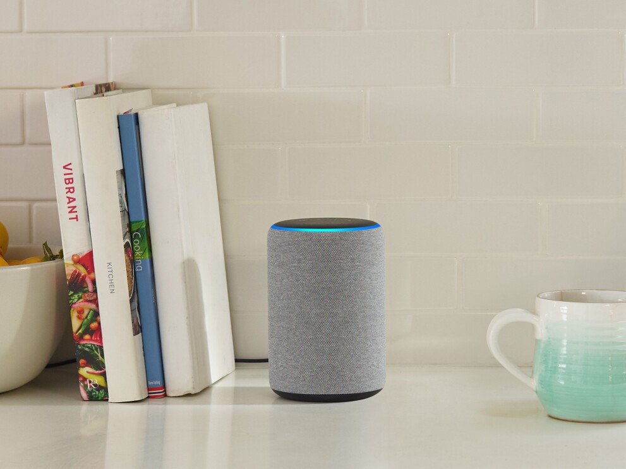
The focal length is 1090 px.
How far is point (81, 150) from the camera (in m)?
0.912
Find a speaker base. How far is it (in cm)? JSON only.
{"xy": [326, 396], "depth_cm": 92.1}
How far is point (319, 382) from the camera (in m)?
0.917
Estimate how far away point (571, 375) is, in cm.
86.0
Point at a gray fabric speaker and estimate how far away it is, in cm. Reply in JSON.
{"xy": [326, 308], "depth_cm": 90.8}
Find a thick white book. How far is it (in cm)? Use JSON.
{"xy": [114, 238], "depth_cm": 91.6}
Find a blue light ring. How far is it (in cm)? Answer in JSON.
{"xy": [325, 228], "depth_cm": 91.0}
